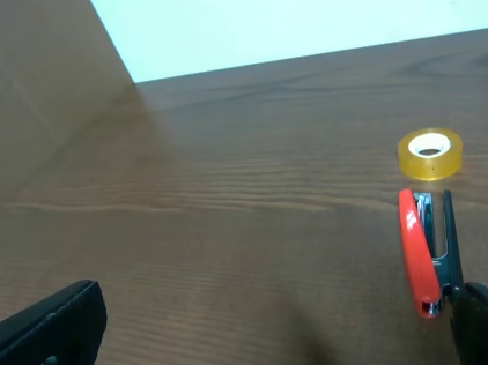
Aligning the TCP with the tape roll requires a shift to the right.
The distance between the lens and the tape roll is 34.2 centimetres.
